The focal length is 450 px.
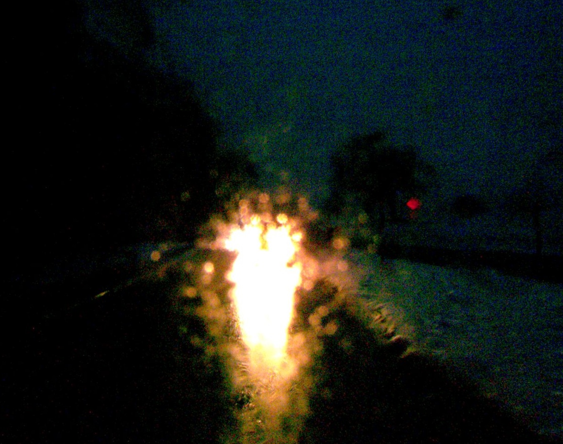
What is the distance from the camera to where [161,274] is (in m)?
15.2

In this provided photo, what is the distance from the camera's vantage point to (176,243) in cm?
3683

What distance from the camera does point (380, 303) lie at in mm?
8676

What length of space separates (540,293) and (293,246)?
1950cm

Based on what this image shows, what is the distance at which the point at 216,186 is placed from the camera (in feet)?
172

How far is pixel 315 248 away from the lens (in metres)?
26.4

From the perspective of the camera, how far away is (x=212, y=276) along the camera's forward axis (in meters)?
14.6

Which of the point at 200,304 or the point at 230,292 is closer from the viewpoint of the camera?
the point at 200,304

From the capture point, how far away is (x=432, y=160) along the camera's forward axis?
1092 inches

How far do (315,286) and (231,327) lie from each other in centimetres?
483

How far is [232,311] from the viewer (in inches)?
354

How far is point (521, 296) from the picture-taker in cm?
872

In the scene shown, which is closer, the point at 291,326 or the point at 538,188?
the point at 291,326

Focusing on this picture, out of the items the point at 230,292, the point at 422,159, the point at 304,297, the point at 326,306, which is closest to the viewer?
the point at 326,306

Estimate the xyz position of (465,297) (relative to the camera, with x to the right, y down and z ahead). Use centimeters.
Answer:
(324, 138, 881)

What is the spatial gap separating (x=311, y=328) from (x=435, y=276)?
5.46 metres

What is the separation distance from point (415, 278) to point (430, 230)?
22.8 m

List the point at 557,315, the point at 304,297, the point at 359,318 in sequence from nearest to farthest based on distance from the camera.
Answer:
1. the point at 557,315
2. the point at 359,318
3. the point at 304,297

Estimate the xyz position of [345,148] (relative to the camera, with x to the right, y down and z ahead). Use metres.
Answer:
(7.03, -8.24, 53.63)

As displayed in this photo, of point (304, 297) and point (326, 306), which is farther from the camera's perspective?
point (304, 297)

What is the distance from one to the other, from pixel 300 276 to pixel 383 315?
6.69m

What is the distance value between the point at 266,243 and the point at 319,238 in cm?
1725

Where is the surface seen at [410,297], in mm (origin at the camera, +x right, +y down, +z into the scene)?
(2343, 1422, 8954)
